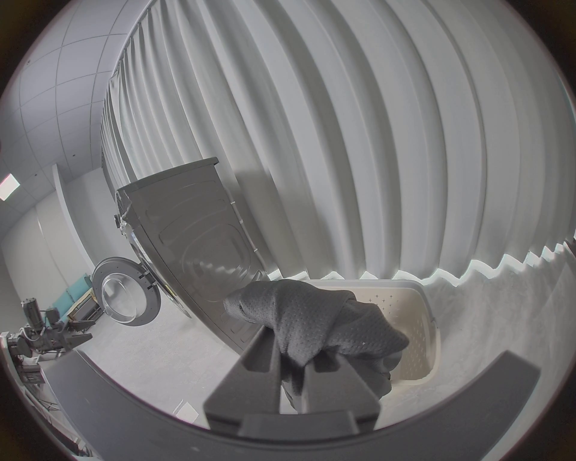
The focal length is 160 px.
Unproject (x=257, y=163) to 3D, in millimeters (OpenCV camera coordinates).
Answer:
(-160, -344, 763)

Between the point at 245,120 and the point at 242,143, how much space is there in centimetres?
11.7

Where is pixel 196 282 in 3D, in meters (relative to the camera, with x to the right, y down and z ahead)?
(-0.319, 0.183, 0.481)

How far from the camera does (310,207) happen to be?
763mm

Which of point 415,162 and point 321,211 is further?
point 321,211

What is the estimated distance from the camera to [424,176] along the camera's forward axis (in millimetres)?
432

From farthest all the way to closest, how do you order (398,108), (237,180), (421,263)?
(237,180)
(421,263)
(398,108)

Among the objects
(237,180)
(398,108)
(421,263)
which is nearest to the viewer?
(398,108)

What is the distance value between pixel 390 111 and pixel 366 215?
16.80 inches

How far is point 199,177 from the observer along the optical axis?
52.5 centimetres

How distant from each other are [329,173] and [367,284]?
408 mm

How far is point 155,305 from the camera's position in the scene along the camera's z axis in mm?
689

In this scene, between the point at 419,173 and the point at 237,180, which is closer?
the point at 419,173

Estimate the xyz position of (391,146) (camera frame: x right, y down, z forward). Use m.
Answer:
(0.385, -0.310, 0.473)

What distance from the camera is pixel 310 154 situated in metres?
0.597

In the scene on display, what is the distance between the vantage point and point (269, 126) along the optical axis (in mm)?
595

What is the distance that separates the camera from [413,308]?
1.064 ft

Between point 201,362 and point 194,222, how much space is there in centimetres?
77.2

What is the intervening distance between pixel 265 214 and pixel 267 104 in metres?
0.544

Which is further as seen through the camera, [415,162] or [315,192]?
[315,192]

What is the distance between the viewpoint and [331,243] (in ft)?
2.635

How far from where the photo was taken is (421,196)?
47.6 cm

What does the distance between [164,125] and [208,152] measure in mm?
519
